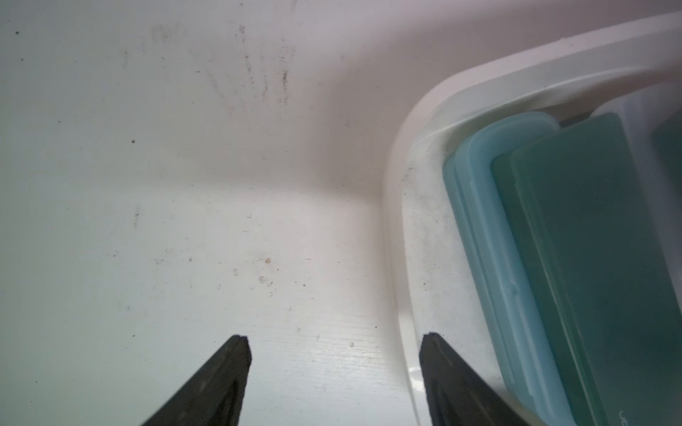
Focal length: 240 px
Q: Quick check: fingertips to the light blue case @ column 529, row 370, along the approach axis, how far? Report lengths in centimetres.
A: The light blue case @ column 529, row 370 is 4.2 cm ahead.
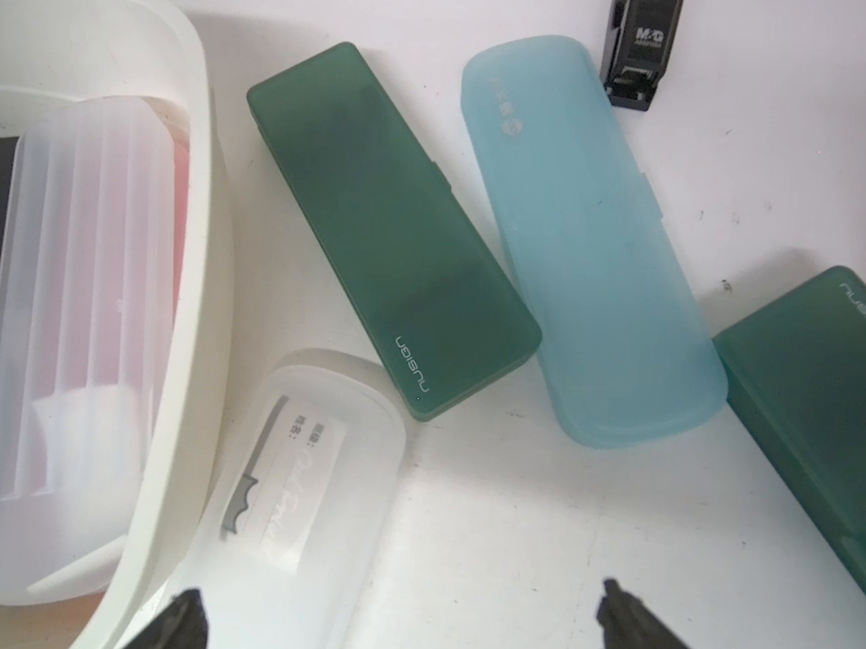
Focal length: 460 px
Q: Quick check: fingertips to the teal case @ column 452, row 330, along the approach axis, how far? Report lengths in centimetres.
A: The teal case @ column 452, row 330 is 13.0 cm ahead.
